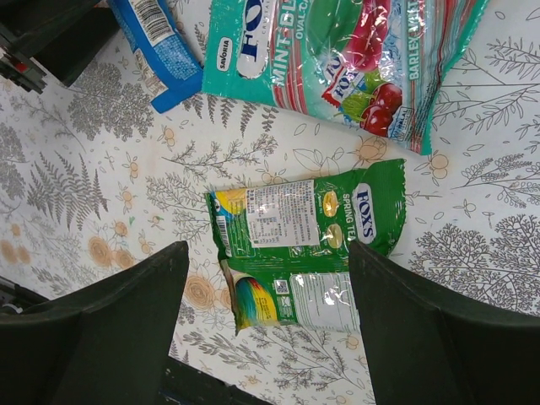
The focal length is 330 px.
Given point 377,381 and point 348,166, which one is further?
point 348,166

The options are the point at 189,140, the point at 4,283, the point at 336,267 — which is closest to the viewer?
the point at 336,267

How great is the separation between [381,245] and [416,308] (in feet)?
0.549

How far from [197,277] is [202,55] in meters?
0.212

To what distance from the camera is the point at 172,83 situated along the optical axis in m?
0.274

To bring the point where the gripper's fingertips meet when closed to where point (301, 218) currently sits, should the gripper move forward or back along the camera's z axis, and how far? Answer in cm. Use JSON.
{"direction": "forward", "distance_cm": 10.0}

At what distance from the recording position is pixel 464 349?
2.37 inches

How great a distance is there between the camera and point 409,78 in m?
0.191

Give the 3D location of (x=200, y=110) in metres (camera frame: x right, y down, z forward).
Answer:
(-0.060, -0.082, 0.285)

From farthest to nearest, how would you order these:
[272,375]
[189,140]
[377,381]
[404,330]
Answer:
[272,375], [189,140], [377,381], [404,330]

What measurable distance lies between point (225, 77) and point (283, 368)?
275 mm

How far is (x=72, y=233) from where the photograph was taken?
41.4cm

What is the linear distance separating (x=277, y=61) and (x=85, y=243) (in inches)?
13.08

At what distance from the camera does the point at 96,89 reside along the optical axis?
1.080ft

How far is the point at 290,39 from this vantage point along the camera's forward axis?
214 millimetres

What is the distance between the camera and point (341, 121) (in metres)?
0.222

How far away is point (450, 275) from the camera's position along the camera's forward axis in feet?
0.774

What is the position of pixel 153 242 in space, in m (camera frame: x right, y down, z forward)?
(-0.126, 0.039, 0.357)

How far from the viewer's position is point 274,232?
26.1cm

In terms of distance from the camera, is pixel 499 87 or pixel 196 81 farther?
pixel 196 81

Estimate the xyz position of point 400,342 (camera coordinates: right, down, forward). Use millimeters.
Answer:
(36, 37, 90)

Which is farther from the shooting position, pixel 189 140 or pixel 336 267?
pixel 189 140

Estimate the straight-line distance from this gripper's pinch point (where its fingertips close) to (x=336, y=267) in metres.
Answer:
0.110

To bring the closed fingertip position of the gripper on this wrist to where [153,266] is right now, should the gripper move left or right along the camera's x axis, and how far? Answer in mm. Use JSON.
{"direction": "left", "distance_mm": 37}

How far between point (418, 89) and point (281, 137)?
0.105 meters

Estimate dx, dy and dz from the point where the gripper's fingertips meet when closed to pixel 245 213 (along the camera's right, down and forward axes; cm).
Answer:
(-1.9, -1.3, 12.3)

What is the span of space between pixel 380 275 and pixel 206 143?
0.726 ft
